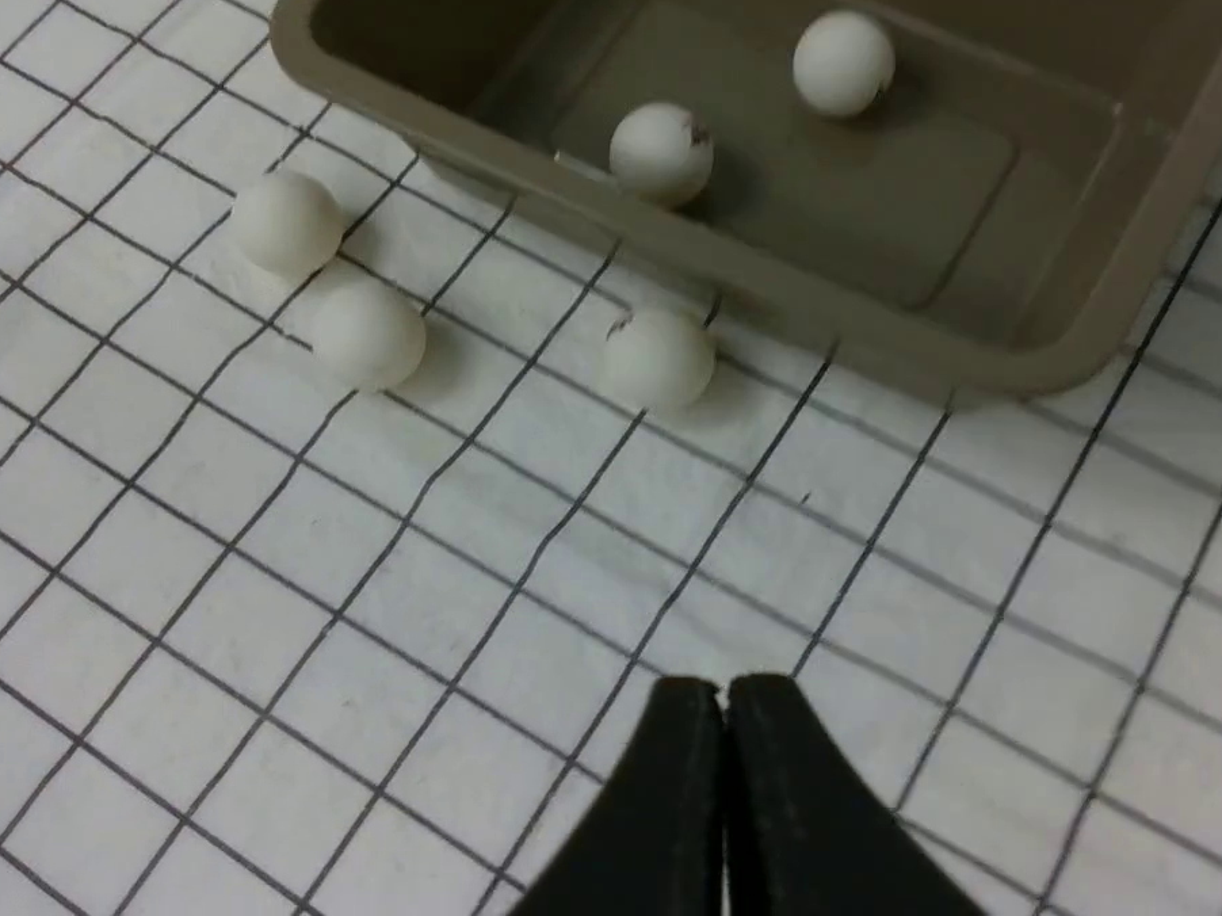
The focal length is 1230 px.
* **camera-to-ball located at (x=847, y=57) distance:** 459 mm
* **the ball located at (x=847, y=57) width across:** 38 mm
